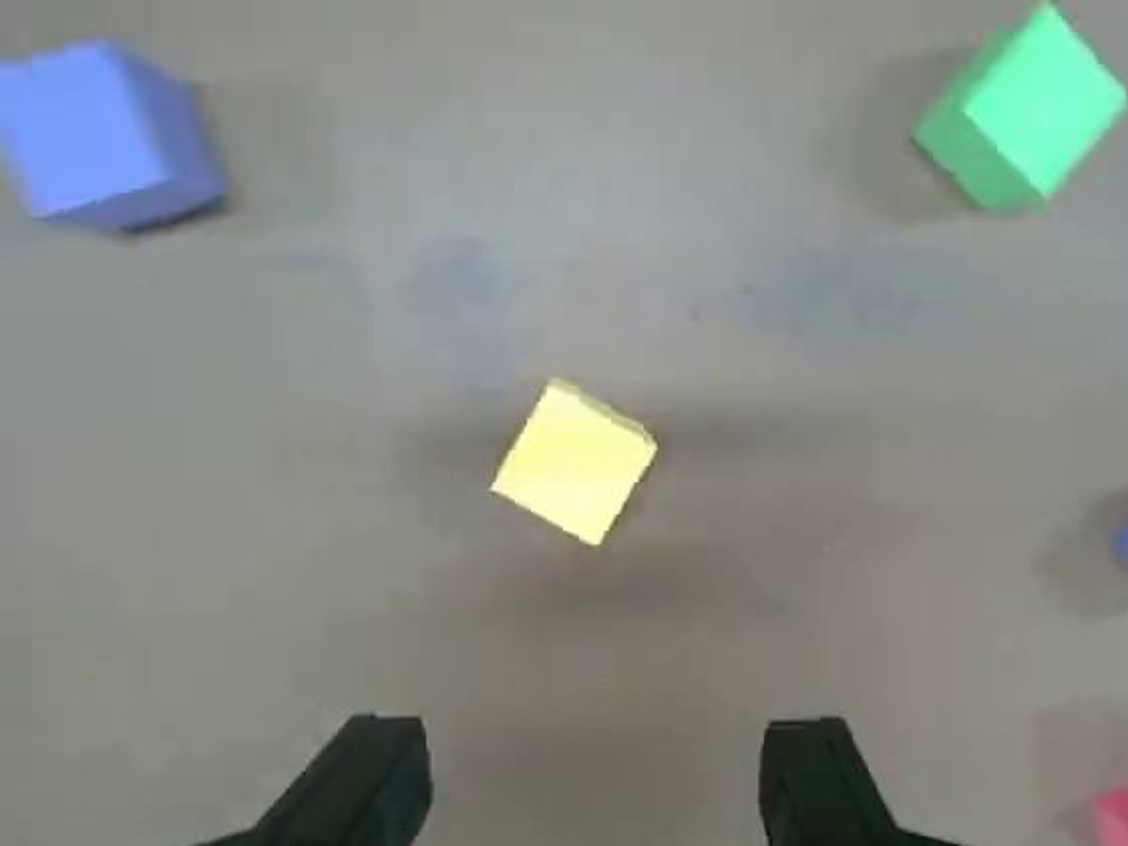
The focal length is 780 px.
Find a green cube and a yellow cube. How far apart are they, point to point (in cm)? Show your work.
Green cube: at (1030, 105), depth ≈ 37.5 cm
Yellow cube: at (578, 457), depth ≈ 38.2 cm
Gap across the image ≈ 27.9 cm
Depth gap = 38.2 - 37.5 = 0.7 cm
Total distance = sqrt(gap across the image^2 + depth gap^2) = sqrt(27.9^2 + 0.7^2) = 27.9 cm
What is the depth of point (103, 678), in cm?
44.8
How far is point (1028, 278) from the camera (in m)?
0.447
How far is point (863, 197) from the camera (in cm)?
42.9
